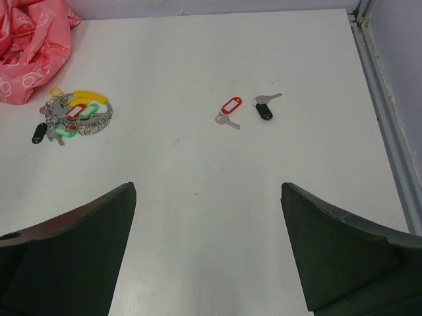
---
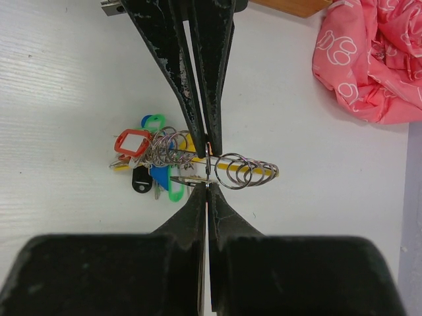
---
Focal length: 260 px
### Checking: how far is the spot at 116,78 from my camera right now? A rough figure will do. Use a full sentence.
The scene depth at the spot at 116,78 is 271 mm.

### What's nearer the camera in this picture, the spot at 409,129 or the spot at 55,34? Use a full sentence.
Of the spot at 409,129 and the spot at 55,34, the one in front from the camera's view is the spot at 55,34.

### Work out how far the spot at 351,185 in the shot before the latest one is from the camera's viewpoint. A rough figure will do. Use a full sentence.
The z-distance from the camera to the spot at 351,185 in the shot before the latest one is 408 mm.

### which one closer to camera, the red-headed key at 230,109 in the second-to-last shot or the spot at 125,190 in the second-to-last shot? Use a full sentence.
In the comparison between the red-headed key at 230,109 in the second-to-last shot and the spot at 125,190 in the second-to-last shot, the closer to the camera is the spot at 125,190 in the second-to-last shot.

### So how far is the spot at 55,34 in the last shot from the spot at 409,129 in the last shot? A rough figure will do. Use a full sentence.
Going straight from the spot at 55,34 in the last shot to the spot at 409,129 in the last shot covers 649 mm.

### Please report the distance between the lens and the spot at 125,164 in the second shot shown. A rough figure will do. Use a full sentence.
The distance from the camera to the spot at 125,164 in the second shot shown is 262 mm.

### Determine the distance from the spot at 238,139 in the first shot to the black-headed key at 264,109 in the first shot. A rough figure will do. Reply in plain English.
Straight-line distance, the spot at 238,139 in the first shot to the black-headed key at 264,109 in the first shot: 80 mm.

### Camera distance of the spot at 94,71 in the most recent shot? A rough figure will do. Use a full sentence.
The z-distance from the camera to the spot at 94,71 in the most recent shot is 261 mm.

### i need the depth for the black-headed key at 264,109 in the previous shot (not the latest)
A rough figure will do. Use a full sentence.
The black-headed key at 264,109 in the previous shot (not the latest) lies at roughly 486 mm from the camera.

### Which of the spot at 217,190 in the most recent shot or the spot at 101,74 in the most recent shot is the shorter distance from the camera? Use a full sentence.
Between the spot at 217,190 in the most recent shot and the spot at 101,74 in the most recent shot, the lens is nearest to the spot at 217,190 in the most recent shot.

